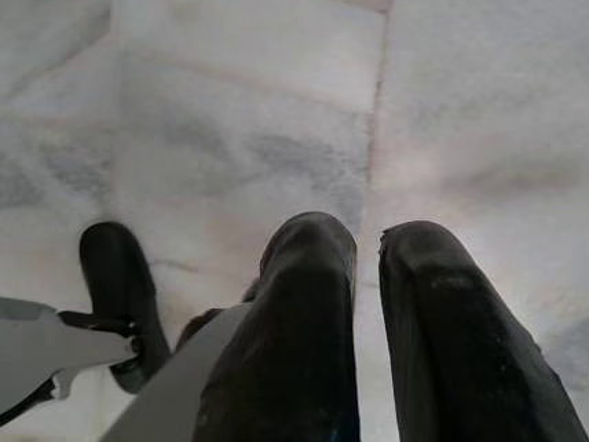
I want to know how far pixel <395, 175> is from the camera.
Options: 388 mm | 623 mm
623 mm
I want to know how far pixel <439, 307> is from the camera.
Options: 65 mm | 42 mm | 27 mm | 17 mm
65 mm
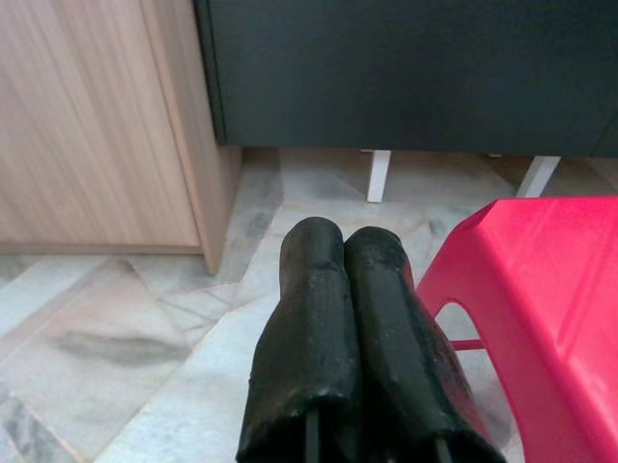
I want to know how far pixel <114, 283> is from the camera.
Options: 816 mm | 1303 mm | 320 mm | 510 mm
816 mm
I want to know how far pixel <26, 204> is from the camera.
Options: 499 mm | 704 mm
704 mm
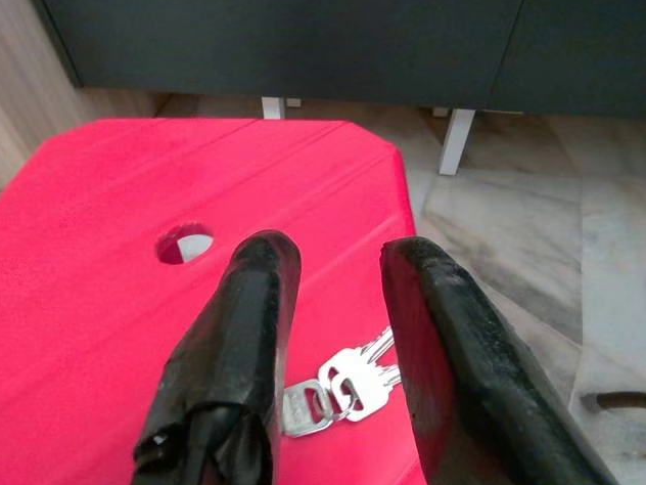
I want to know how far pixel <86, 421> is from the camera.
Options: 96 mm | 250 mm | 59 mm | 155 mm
155 mm
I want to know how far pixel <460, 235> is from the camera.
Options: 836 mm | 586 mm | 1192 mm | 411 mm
836 mm
